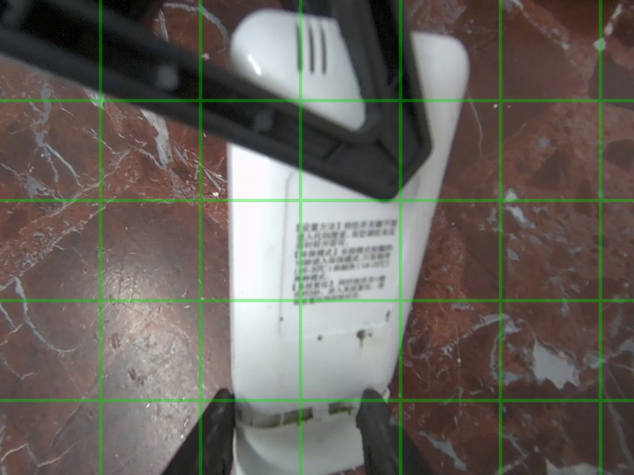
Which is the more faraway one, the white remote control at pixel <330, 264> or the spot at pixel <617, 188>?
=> the spot at pixel <617, 188>
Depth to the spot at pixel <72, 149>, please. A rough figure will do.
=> 14 cm
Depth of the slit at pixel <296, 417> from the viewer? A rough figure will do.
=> 9 cm
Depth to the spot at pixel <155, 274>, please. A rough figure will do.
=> 13 cm
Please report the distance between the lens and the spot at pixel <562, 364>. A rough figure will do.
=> 14 cm
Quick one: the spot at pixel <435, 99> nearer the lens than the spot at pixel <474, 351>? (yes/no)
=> yes
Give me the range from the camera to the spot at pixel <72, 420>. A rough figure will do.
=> 12 cm
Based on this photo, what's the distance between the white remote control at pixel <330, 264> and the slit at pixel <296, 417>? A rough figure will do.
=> 5 cm
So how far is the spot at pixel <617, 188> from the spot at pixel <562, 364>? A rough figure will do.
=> 8 cm
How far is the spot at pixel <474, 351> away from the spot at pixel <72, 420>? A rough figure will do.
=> 18 cm
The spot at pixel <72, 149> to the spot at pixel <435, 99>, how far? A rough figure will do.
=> 16 cm
